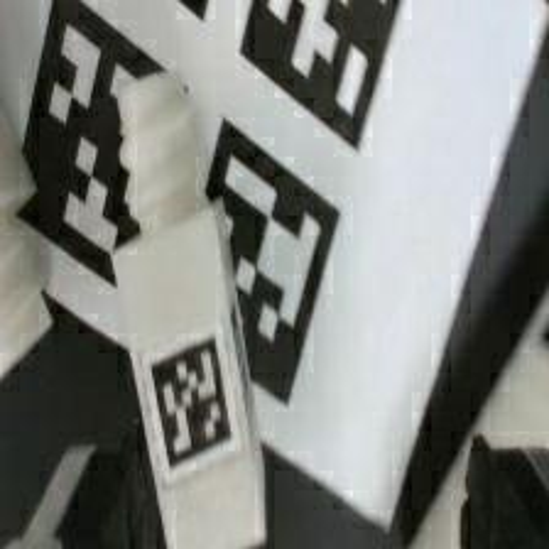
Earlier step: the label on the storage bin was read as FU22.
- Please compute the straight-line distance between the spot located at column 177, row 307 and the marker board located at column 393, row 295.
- 3.2 in
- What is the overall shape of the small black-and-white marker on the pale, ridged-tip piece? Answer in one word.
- Square
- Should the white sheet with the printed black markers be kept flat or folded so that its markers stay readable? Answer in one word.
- Flat
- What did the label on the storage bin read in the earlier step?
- The label on the storage bin read FU22.
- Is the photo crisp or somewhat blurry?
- The photo is somewhat blurry, with soft edges and little fine detail.
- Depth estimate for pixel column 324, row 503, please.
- 6.1 in
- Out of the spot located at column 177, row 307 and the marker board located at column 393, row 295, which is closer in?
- the spot located at column 177, row 307
